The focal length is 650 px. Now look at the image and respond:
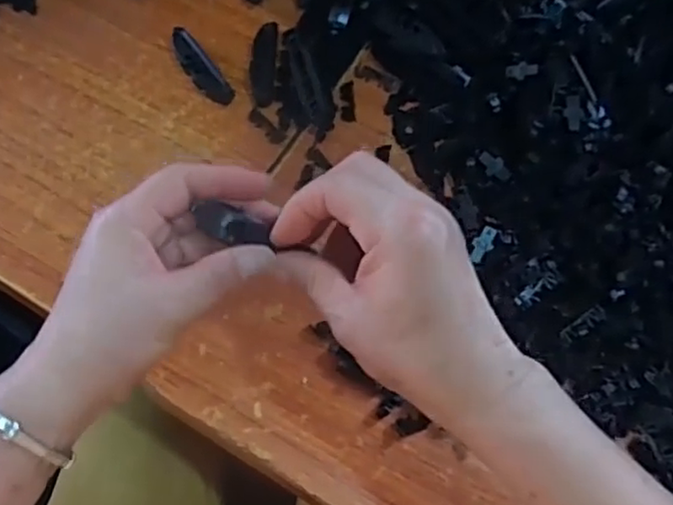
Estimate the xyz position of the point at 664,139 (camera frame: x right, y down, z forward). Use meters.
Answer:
(0.215, -0.075, 0.479)

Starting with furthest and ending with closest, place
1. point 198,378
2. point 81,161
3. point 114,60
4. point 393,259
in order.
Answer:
point 114,60
point 81,161
point 198,378
point 393,259

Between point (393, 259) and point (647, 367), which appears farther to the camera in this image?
point (647, 367)

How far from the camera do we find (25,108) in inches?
18.66

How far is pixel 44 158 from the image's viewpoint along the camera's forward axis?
45.7cm

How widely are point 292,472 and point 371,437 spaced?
5.5cm

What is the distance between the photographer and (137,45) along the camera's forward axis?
1.705ft

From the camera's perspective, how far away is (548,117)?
1.649 feet

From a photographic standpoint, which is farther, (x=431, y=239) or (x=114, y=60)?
(x=114, y=60)

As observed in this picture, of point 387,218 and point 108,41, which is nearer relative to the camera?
point 387,218

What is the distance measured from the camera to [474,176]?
1.631ft

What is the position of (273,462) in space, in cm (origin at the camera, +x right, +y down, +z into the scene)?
(-3.9, 12.7, 39.0)

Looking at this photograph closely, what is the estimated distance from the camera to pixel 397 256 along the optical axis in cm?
28.1

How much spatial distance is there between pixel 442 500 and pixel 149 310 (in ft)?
0.729

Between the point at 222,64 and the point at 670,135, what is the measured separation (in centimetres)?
32.3

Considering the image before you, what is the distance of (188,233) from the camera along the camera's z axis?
340mm

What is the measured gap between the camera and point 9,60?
0.494m

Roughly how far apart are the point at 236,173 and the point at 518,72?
0.296 metres

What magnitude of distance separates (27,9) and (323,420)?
1.358ft

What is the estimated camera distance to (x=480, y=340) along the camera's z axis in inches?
11.38

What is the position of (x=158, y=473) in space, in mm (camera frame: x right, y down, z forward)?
(-143, 178, 505)

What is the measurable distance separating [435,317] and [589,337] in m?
0.213

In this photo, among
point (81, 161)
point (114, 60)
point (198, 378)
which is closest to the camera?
point (198, 378)
